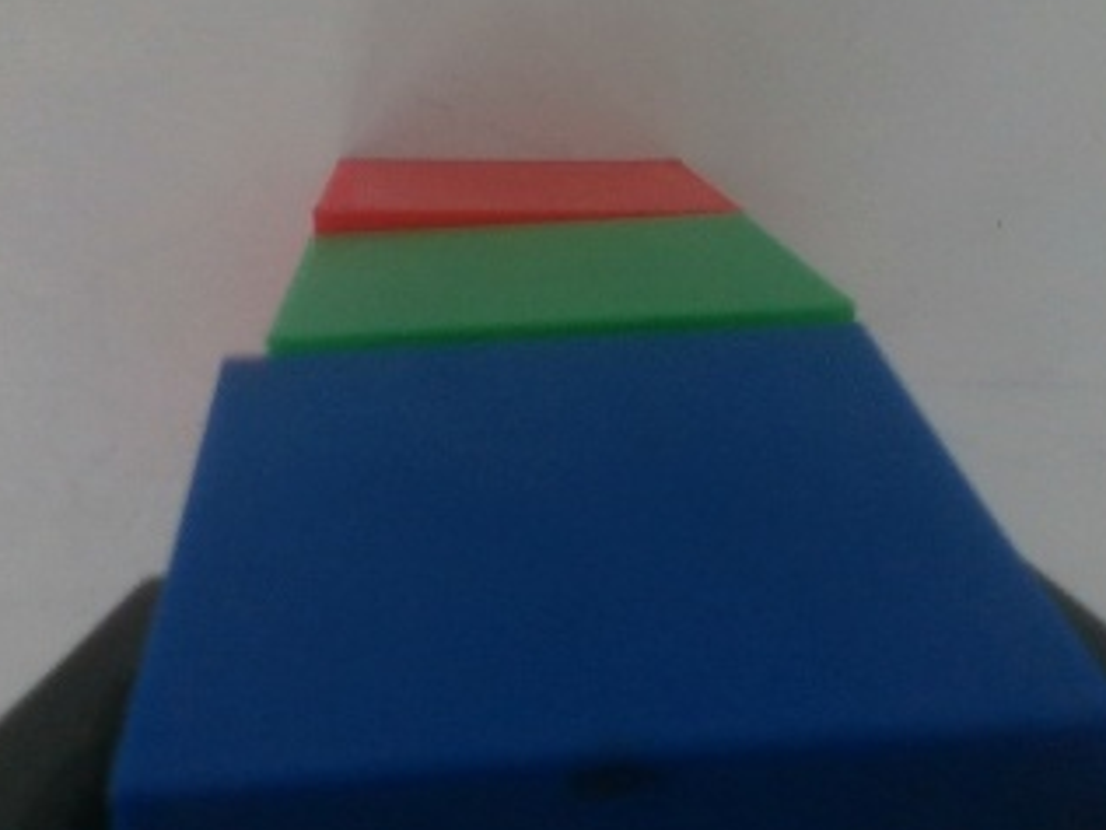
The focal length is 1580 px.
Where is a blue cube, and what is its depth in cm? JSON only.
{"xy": [617, 646], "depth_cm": 9.6}
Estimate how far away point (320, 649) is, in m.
0.095
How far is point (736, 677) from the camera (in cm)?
9.3
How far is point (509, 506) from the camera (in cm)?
11.4
